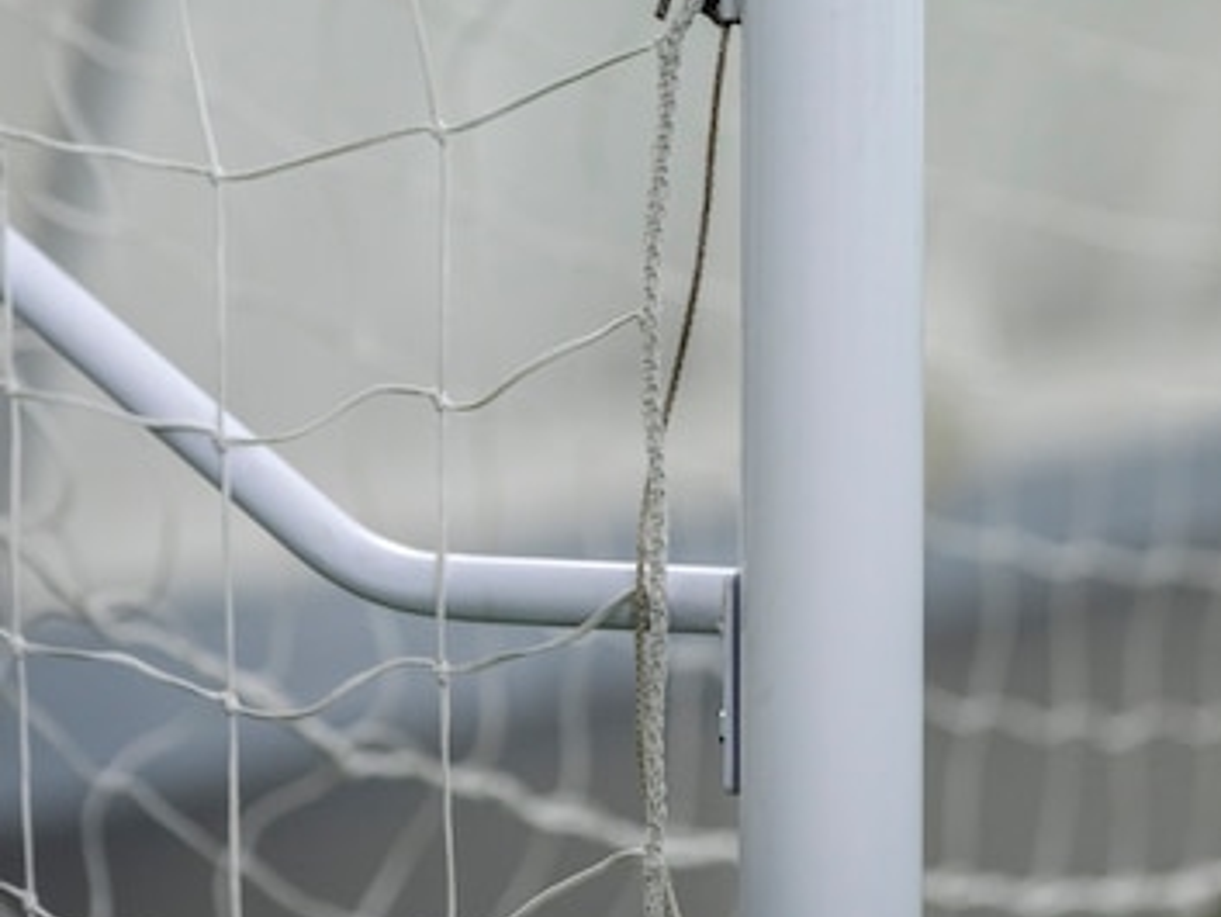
**What is the real-world size of the metal bracket @ <731, 683> at its longest? Reply in plain English.**
Estimated 11cm.

